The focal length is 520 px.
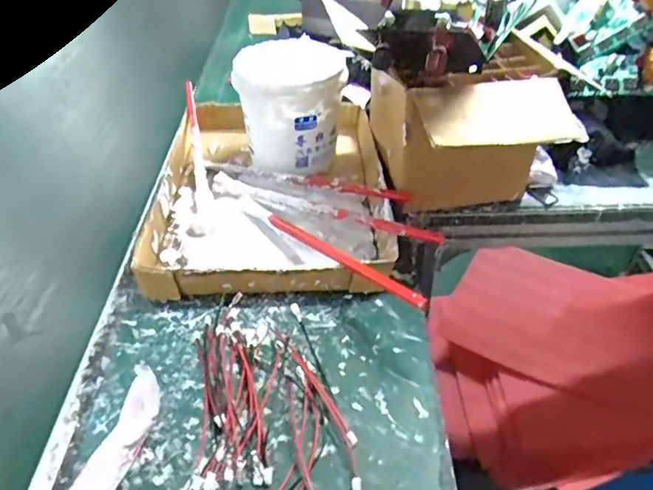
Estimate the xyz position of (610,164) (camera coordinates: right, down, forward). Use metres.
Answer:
(0.328, -0.093, 0.606)

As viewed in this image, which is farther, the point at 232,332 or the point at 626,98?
the point at 626,98

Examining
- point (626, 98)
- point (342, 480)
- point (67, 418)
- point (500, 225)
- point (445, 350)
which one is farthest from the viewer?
point (445, 350)

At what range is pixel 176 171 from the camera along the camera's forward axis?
61.5cm

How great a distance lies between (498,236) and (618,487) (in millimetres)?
467

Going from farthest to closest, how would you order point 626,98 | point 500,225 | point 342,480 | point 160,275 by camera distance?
point 626,98
point 500,225
point 160,275
point 342,480

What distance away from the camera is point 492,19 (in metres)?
0.546

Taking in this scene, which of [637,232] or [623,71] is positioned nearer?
[637,232]

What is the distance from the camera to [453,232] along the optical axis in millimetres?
584

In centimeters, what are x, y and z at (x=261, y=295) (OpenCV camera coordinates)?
(-6.0, 4.6, 47.9)

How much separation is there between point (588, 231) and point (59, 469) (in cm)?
54.5

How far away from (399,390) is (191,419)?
0.520 feet

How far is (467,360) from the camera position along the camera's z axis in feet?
3.163

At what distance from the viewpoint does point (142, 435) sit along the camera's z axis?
364 mm

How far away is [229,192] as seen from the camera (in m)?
0.587

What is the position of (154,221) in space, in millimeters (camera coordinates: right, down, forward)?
(-171, -23, 521)

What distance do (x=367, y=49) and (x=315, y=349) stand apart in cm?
26.3

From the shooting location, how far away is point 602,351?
91.0 cm

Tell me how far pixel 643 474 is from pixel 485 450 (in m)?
0.224

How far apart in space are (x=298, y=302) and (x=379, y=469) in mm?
166

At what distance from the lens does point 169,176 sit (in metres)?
0.576

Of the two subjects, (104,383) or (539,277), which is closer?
(104,383)

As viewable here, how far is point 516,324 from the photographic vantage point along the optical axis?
0.996 m
